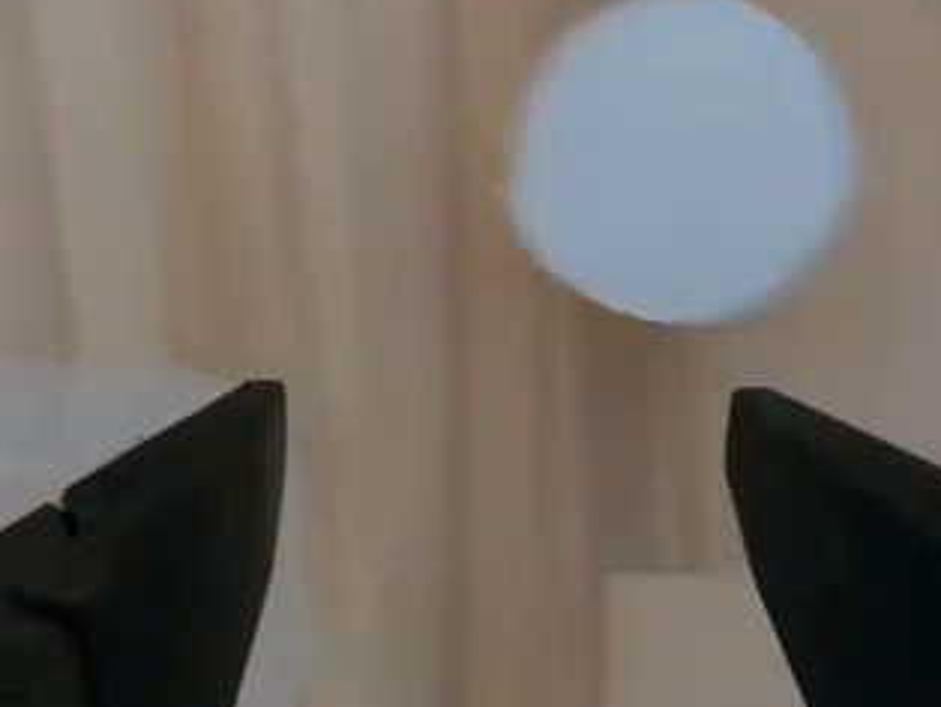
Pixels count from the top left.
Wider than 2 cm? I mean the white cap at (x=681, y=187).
Yes.
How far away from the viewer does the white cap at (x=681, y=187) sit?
12.5 cm.
